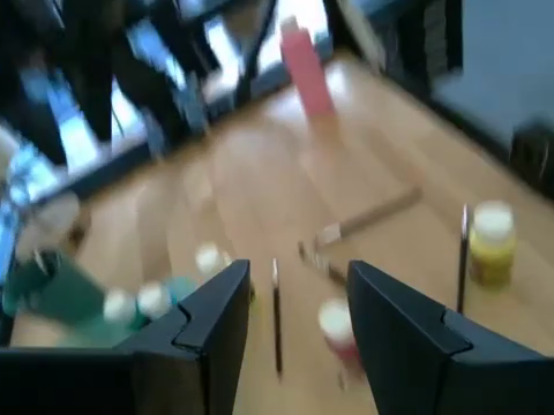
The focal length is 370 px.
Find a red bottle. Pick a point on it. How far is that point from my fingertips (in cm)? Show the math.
Where the fingertips would meet: pixel (297, 276), depth ≈ 11.0 cm
Red bottle: pixel (301, 59), depth ≈ 55.3 cm
Ahead = object depth − fingertip depth = 55.3 − 11.0 = 44.3 cm
Right of the fingertips ≈ 4.7 cm
Down from the fingertips ≈ -24.5 cm
Total distance = √(ahead² + right² + down²) = √(44.3² + 4.7² + (-24.5)²) = 50.8 cm
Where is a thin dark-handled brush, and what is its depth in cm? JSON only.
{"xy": [276, 281], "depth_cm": 44.7}
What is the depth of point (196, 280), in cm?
49.9
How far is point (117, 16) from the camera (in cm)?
26.7
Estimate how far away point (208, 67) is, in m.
1.10
